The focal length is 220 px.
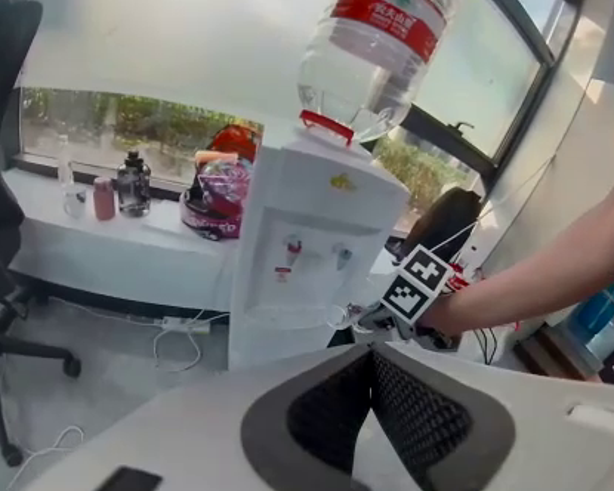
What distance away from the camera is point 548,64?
0.559 m

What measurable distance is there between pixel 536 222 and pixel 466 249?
0.450 meters

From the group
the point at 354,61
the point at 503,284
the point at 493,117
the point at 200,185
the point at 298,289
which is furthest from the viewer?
the point at 493,117

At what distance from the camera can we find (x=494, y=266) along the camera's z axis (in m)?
1.013

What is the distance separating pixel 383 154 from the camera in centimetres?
102.9

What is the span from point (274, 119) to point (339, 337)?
0.943m

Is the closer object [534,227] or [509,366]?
[534,227]

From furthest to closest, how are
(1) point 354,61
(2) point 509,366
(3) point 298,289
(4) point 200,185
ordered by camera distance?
(2) point 509,366 → (4) point 200,185 → (3) point 298,289 → (1) point 354,61

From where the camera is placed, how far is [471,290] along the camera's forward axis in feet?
0.775

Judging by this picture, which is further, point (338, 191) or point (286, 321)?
point (286, 321)

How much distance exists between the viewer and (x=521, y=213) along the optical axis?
2.840 feet

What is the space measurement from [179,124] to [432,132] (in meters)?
1.124

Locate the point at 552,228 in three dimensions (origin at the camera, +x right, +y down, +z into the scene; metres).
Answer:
(1.214, -0.063, 0.687)

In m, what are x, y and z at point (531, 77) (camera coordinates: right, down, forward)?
(1.252, -1.012, 0.657)

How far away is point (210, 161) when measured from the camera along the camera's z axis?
73.0 centimetres

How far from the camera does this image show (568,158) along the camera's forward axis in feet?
1.913

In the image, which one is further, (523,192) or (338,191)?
(523,192)

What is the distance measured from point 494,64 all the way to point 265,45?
1.112 meters

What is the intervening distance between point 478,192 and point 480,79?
2.371 ft

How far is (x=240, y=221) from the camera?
0.763 meters

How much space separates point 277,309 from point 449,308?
0.413m

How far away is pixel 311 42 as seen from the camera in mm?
327

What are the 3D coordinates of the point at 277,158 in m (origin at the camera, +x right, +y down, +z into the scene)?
(-0.048, -0.129, 0.331)
